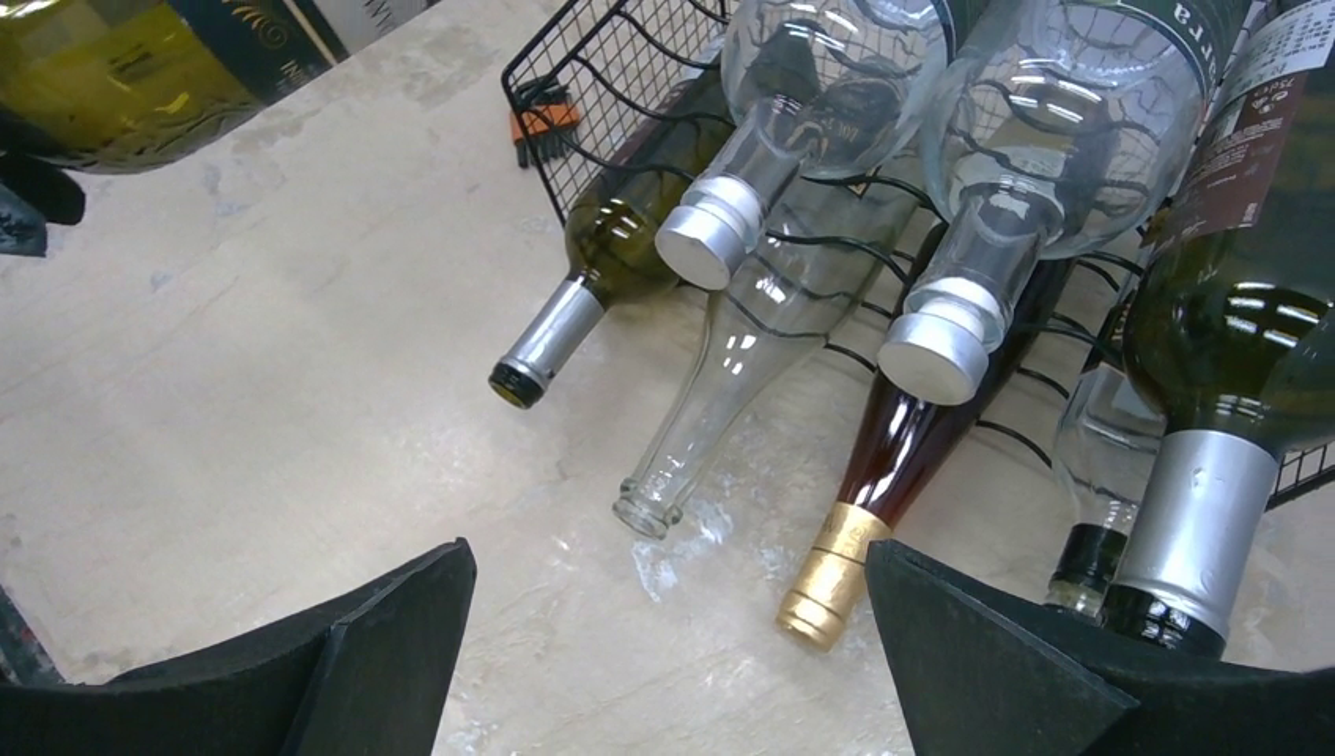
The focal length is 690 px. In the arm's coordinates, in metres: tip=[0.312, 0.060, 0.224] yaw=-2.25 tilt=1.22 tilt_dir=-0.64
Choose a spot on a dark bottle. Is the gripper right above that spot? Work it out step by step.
Dark bottle: pixel (910, 432)
Where the gripper would land: (717, 659)
Error right in the picture ≈ 0.096 m
Error up in the picture ≈ 0.091 m
Picture right, in the arm's axes = (cos(yaw), sin(yaw)) = (cos(-2.25), sin(-2.25)) = (-0.628, -0.778)
Picture up, in the arm's axes = (-sin(yaw), cos(yaw)) = (0.778, -0.628)
Move = error right * picture right + error up * picture up = 0.096 * (-0.628, -0.778) + 0.091 * (0.778, -0.628) = (0.011, -0.132) m
Target = tip + move = (0.312, 0.060) + (0.011, -0.132) = (0.323, -0.072) m
Length of the move = sqrt(0.011^2 + (-0.132)^2) = 0.132 m
Lined up (within 0.02 m)? 0.132 >= 0.02, so no
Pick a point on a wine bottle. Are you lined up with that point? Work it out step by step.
Wine bottle: pixel (619, 274)
Where the gripper would land: (717, 659)
Error right in the picture ≈ -0.042 m
Error up in the picture ≈ 0.189 m
Picture right, in the arm's axes = (cos(yaw), sin(yaw)) = (cos(-2.25), sin(-2.25)) = (-0.628, -0.778)
Picture up, in the arm's axes = (-sin(yaw), cos(yaw)) = (0.778, -0.628)
Move = error right * picture right + error up * picture up = -0.042 * (-0.628, -0.778) + 0.189 * (0.778, -0.628) = (0.173, -0.086) m
Target = tip + move = (0.312, 0.060) + (0.173, -0.086) = (0.485, -0.026) m
Length of the move = sqrt(0.173^2 + (-0.086)^2) = 0.193 m
Lined up (within 0.02 m)? 0.193 >= 0.02, so no
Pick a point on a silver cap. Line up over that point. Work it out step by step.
Silver cap: pixel (934, 355)
Where the gripper would land: (717, 659)
Error right in the picture ≈ 0.079 m
Error up in the picture ≈ 0.070 m
Picture right, in the arm's axes = (cos(yaw), sin(yaw)) = (cos(-2.25), sin(-2.25)) = (-0.628, -0.778)
Picture up, in the arm's axes = (-sin(yaw), cos(yaw)) = (0.778, -0.628)
Move = error right * picture right + error up * picture up = 0.079 * (-0.628, -0.778) + 0.070 * (0.778, -0.628) = (0.005, -0.105) m
Target = tip + move = (0.312, 0.060) + (0.005, -0.105) = (0.317, -0.045) m
Length of the move = sqrt(0.005^2 + (-0.105)^2) = 0.105 m
Lined up before moving (within 0.02 m)? 0.105 >= 0.02, so no
